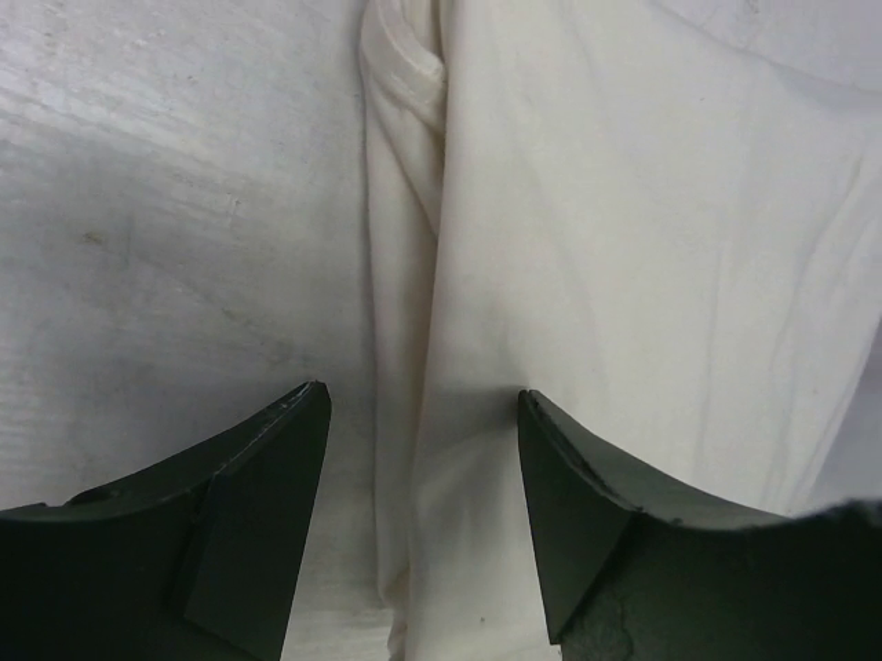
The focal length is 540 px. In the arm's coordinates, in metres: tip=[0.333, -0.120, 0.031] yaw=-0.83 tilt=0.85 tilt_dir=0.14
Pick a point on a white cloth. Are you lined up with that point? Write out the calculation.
White cloth: pixel (626, 198)
Spot straight below the gripper: (419, 399)
Gap right in the image ≈ 0.071 m
Gap up in the image ≈ 0.056 m
Image right, in the arm's axes = (cos(yaw), sin(yaw)) = (cos(-0.83), sin(-0.83)) = (0.675, -0.738)
Image up, in the arm's axes = (-sin(yaw), cos(yaw)) = (0.738, 0.675)
Move = gap right × image right + gap up × image up = 0.071 × (0.675, -0.738) + 0.056 × (0.738, 0.675) = (0.089, -0.015) m
Target = tip + move = (0.333, -0.120) + (0.089, -0.015) = (0.422, -0.135) m
Length of the move = √(0.089² + (-0.015)²) = 0.090 m
Lined up (within 0.02 m)? 0.090 ≥ 0.02, so no
